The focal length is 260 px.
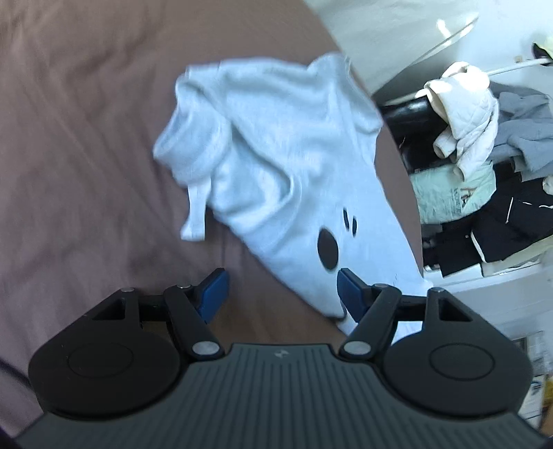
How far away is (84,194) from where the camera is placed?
9.4 cm

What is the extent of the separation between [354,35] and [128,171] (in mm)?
858

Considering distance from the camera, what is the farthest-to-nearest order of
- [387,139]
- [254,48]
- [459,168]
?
[459,168], [387,139], [254,48]

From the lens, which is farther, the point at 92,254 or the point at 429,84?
the point at 429,84

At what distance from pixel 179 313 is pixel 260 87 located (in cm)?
19.4

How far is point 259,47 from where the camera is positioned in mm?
236

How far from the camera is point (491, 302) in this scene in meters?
2.374

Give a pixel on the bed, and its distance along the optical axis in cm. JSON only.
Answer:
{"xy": [86, 154], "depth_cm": 9.7}

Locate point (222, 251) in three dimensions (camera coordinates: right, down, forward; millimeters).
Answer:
(-35, 21, 156)

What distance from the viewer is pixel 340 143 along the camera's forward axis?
316 mm

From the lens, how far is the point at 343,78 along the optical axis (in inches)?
13.93

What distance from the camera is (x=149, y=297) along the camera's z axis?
0.088 meters

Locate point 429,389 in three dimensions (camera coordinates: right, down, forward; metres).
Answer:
(0.034, 0.039, 0.042)

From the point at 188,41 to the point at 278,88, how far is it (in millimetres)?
96

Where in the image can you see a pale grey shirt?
[276,165]

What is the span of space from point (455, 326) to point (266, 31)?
1.097ft

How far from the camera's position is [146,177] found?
0.404 feet

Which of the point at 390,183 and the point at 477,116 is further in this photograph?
the point at 477,116

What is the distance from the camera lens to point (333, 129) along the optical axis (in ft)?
1.016
